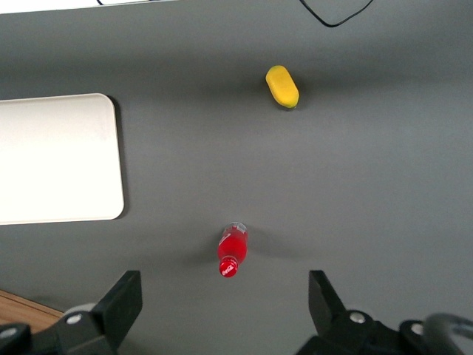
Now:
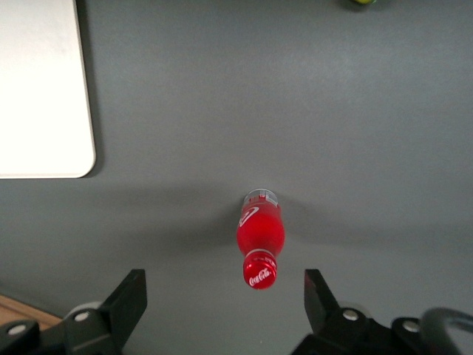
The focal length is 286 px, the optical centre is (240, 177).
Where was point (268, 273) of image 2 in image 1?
[232, 267]
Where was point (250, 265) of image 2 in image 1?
[223, 263]
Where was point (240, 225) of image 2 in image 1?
[219, 244]
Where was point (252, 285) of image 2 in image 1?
[224, 275]
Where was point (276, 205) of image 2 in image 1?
[243, 232]
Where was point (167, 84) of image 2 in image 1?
[171, 156]
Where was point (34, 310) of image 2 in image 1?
hidden
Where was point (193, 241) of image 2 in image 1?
[190, 260]
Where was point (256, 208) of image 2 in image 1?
[229, 233]
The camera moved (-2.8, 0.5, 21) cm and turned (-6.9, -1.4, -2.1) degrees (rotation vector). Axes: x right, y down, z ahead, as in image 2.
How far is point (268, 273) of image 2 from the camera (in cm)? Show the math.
Same point in image 1: (232, 267)
Lens distortion: small
Corrected for the turn = (232, 267) rotated by (6.9, 1.4, 2.1) degrees = (237, 230)
Disparity in y = 230 − 273 = -43 px
Pixels from centre = 230 − 177 = 53 px
Depth = (focal length × move down − pixels from centre × move ahead) / disparity = (286 × 0.5 − 53 × 21) / (-43) = (143 − 1113) / (-43) = -970 / (-43) = 22.6 cm
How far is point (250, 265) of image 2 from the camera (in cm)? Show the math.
Same point in image 1: (223, 263)
Lens distortion: small
Corrected for the turn = (223, 263) rotated by (6.9, 1.4, 2.1) degrees = (228, 226)
Disparity in y = 226 − 265 = -39 px
Pixels from centre = 226 − 177 = 49 px
Depth = (focal length × move down − pixels from centre × move ahead) / disparity = (286 × 0.5 − 49 × 21) / (-39) = (143 − 1029) / (-39) = -886 / (-39) = 22.7 cm
